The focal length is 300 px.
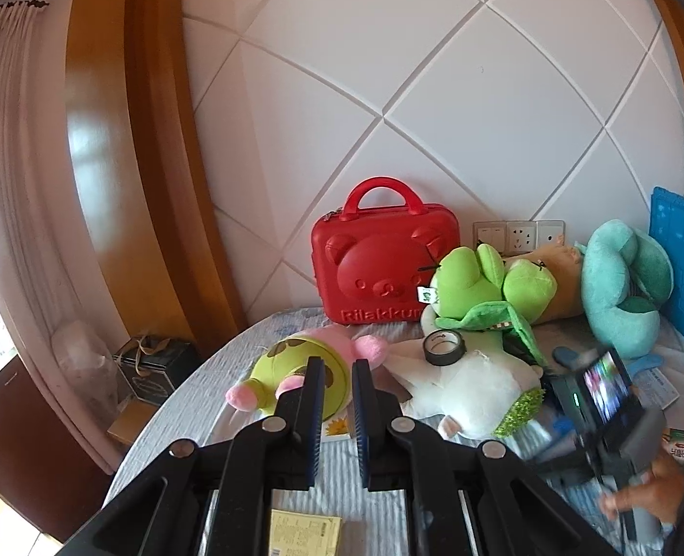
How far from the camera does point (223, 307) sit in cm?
70.8

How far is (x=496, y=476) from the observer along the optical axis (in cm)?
5.0

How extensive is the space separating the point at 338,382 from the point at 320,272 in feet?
0.930

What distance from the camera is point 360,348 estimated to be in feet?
1.244

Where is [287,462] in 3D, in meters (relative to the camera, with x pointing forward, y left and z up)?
(0.064, 0.014, -0.046)

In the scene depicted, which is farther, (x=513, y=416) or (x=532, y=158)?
(x=532, y=158)

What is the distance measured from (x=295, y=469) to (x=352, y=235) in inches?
19.87

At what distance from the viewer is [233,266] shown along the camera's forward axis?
2.539 feet

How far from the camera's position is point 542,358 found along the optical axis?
0.349 m

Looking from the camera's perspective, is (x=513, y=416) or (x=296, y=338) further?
(x=296, y=338)

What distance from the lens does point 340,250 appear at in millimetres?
557

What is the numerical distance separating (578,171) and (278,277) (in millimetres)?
834

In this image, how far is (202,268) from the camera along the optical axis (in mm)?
669

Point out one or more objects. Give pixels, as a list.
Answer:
- wooden panel (89, 156)

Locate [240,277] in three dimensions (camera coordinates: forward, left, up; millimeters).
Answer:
(785, 276, 2)

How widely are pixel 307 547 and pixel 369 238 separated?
0.492 m

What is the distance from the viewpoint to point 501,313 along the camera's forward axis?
36.5cm

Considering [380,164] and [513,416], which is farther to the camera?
[380,164]
